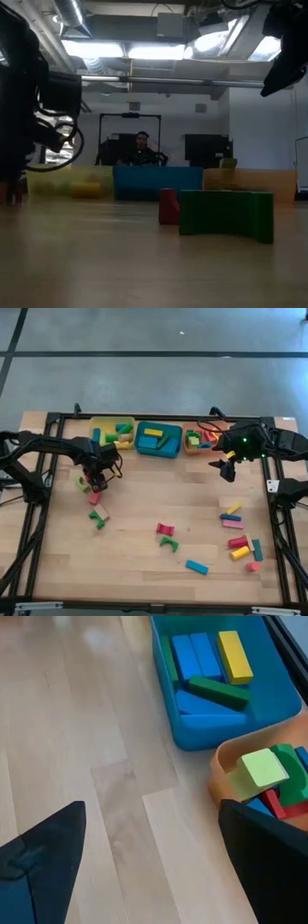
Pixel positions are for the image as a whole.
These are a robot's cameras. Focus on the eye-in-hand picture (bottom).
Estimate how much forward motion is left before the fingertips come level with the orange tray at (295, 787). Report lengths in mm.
151 millimetres

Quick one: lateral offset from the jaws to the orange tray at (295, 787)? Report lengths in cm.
16 centimetres to the right

